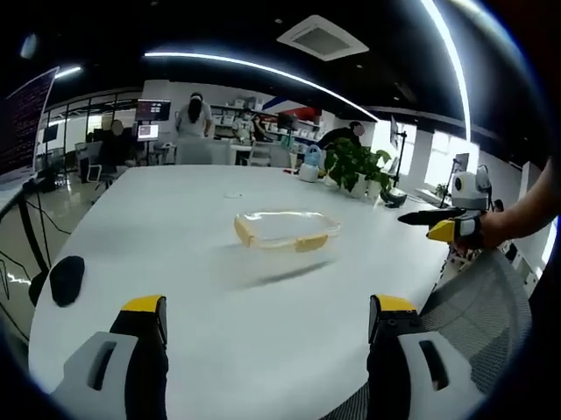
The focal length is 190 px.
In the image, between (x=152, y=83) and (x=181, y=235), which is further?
(x=152, y=83)

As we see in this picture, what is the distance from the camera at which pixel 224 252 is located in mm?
324

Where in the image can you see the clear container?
(285, 230)

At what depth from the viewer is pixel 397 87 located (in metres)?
3.076

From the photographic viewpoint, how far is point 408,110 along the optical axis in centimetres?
399.6

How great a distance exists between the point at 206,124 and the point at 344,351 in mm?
2801

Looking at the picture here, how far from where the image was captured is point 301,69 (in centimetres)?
359.3

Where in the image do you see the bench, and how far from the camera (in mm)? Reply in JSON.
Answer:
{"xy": [175, 254], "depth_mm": 289}

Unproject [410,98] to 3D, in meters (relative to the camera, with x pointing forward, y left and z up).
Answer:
(3.234, -3.610, 3.035)

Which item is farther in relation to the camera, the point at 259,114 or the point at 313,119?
the point at 313,119

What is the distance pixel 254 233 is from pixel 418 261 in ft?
1.443

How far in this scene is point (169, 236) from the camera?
1.090 ft

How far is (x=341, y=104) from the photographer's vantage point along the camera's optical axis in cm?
543.6

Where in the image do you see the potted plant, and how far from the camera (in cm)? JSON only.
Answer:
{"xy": [353, 164], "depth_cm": 78.1}

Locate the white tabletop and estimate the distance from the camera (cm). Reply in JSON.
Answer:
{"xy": [175, 227], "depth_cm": 36.7}

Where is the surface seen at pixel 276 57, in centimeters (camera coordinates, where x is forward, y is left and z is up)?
(313.8, -2.8, 353.3)

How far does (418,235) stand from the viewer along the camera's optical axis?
541 millimetres

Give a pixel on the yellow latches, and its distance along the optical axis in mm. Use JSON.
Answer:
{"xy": [244, 231], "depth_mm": 268}

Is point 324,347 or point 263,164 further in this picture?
point 263,164

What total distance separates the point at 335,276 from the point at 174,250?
29.1 cm

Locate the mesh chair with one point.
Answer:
(478, 306)

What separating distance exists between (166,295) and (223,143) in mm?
1662

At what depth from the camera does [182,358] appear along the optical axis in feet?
0.423
